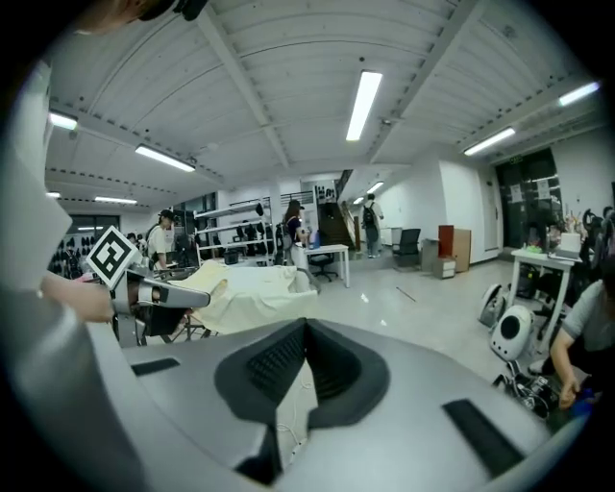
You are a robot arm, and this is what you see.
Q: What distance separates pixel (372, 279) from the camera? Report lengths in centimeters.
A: about 285.2 cm
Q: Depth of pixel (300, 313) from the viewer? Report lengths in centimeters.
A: about 43.9 cm
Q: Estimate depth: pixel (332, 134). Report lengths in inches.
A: about 89.4 in
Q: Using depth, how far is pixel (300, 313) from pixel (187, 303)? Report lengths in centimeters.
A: about 33.8 cm
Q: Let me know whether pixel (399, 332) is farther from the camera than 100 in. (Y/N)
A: N
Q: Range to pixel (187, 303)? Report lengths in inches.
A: about 6.3 in
